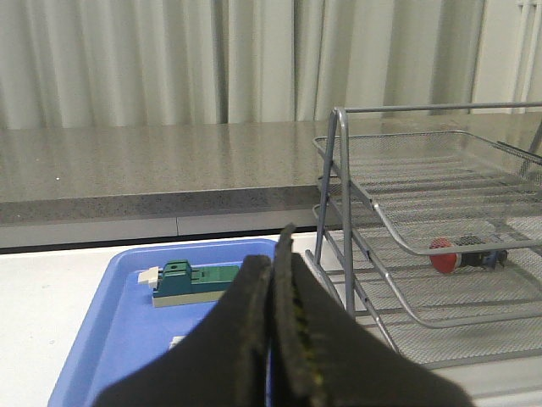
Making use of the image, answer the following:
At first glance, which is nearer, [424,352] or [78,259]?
[424,352]

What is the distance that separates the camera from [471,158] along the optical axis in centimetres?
65.5

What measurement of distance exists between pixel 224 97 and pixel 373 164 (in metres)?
0.769

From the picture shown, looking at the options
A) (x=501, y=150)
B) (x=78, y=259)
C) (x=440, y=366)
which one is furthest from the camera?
(x=78, y=259)

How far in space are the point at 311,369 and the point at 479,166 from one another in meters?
0.645

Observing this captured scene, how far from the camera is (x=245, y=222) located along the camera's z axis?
75.8cm

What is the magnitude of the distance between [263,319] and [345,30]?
131.8 centimetres

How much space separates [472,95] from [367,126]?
51.2cm

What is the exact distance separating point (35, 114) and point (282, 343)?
1384mm

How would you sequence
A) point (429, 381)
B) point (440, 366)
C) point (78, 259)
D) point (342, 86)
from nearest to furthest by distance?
point (429, 381)
point (440, 366)
point (78, 259)
point (342, 86)

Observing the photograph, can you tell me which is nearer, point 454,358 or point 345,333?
point 345,333

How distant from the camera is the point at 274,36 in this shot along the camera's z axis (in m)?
1.230

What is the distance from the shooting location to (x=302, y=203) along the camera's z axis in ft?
2.481

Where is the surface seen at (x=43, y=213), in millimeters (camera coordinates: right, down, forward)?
(-382, 48, 701)

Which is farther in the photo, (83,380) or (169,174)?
(169,174)

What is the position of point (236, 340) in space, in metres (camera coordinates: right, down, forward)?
(-0.006, 0.027, 0.073)

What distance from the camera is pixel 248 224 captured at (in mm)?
761

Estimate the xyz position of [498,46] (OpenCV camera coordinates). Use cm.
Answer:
(72.1, -44.0, 133.3)

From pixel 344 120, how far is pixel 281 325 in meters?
0.405

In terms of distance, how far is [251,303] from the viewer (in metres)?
0.089

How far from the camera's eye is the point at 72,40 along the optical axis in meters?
1.186

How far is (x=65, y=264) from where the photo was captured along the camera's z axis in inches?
26.59

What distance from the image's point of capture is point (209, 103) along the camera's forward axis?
127.9 cm
